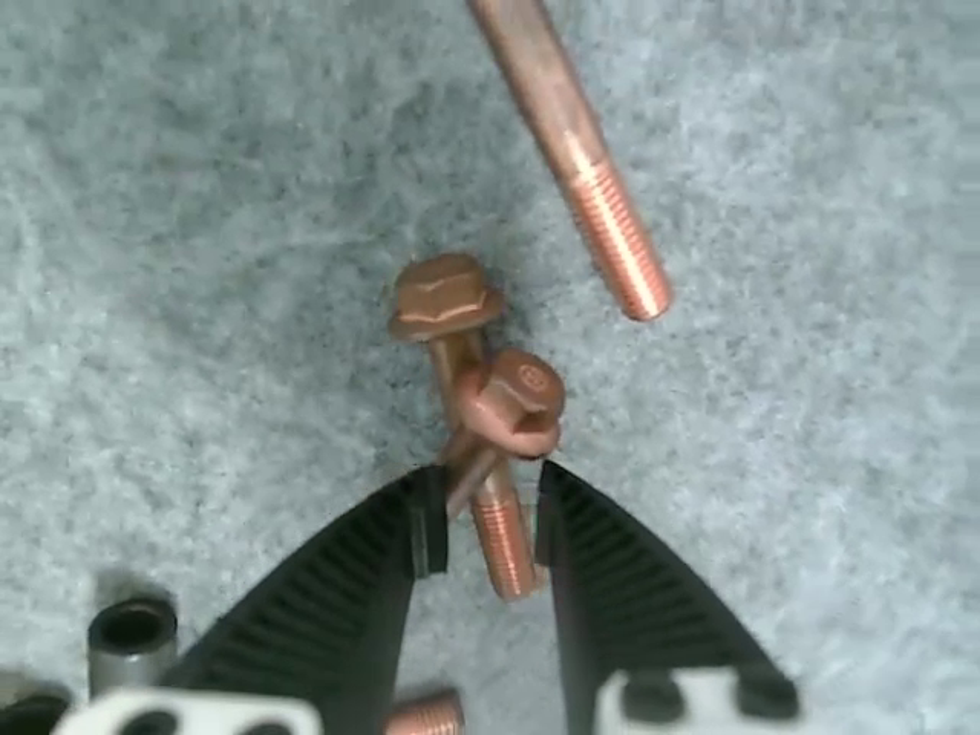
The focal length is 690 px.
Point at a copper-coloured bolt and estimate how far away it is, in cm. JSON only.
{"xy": [512, 397], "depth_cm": 10.9}
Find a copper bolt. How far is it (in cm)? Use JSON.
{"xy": [518, 29], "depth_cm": 10.3}
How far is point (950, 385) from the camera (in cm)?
13.7
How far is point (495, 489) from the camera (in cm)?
13.2
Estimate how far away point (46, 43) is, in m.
0.114
